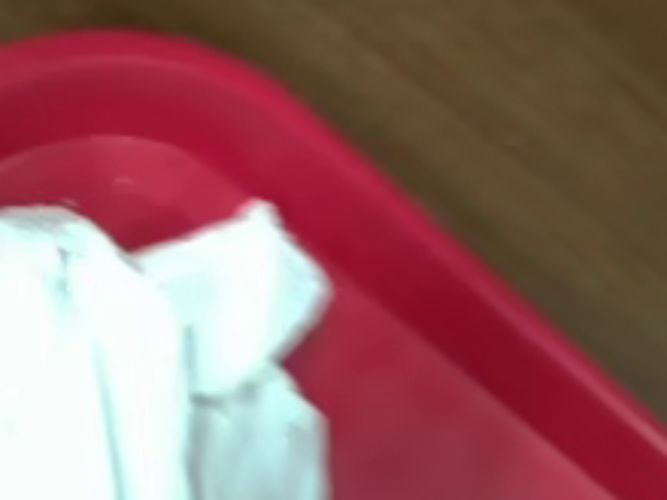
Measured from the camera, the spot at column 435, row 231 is 0.172 m away.
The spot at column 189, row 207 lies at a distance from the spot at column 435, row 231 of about 0.043 m.
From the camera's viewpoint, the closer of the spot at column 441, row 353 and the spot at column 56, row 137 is the spot at column 56, row 137.
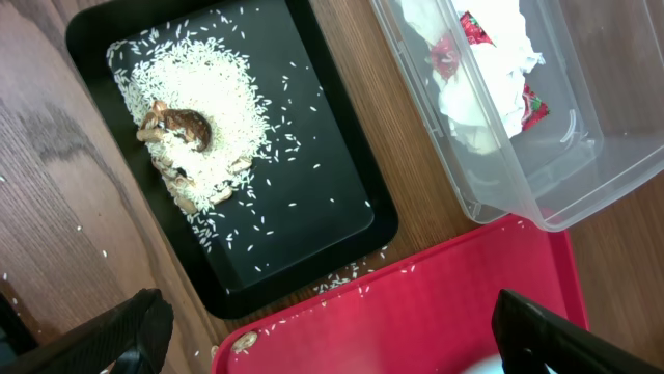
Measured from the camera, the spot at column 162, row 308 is 0.092 m away.
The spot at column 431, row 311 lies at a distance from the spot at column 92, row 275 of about 0.338 m.
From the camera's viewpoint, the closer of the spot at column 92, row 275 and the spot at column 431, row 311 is the spot at column 92, row 275.
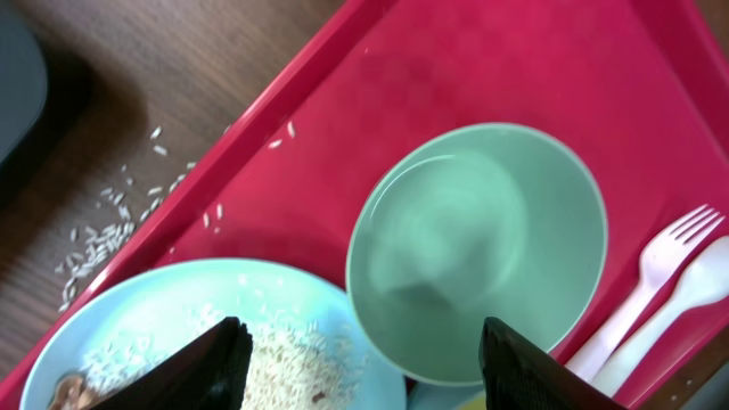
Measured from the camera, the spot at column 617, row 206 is 0.221 m away.
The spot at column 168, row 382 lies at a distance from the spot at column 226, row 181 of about 0.129 m.
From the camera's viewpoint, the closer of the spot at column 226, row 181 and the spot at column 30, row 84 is the spot at column 30, row 84.
